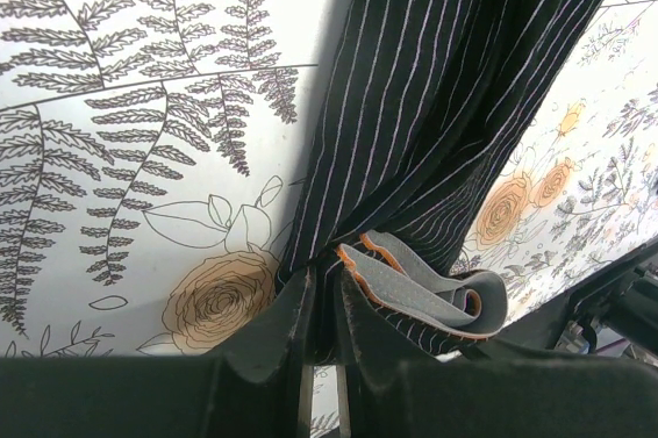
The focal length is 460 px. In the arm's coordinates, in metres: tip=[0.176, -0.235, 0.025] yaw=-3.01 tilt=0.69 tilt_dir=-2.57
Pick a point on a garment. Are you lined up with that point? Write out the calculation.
Garment: pixel (462, 30)
Spot straight below the gripper: (323, 278)
Offset right in the image ~ 0.044 m
Offset up in the image ~ 0.072 m
Image right, in the arm's axes = (cos(yaw), sin(yaw)) = (cos(-3.01), sin(-3.01)) = (-0.991, -0.131)
Image up, in the arm's axes = (-sin(yaw), cos(yaw)) = (0.131, -0.991)
Move = offset right * image right + offset up * image up = 0.044 * (-0.991, -0.131) + 0.072 * (0.131, -0.991) = (-0.034, -0.077) m
Target = tip + move = (0.176, -0.235) + (-0.034, -0.077) = (0.142, -0.312) m
Distance to move = sqrt((-0.034)**2 + (-0.077)**2) = 0.084 m
Lined up (within 0.02 m)? 0.084 >= 0.02, so no
